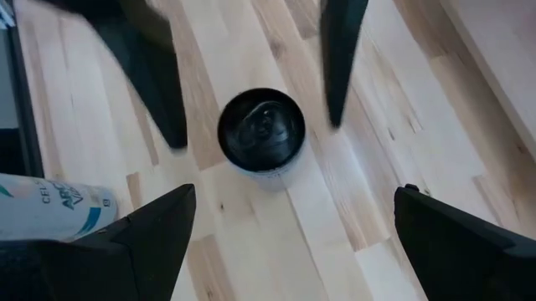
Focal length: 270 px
Query: How far from the tips of my gripper is the white can at <54, 210>? Use cm. Digits only.
Result: 23.8
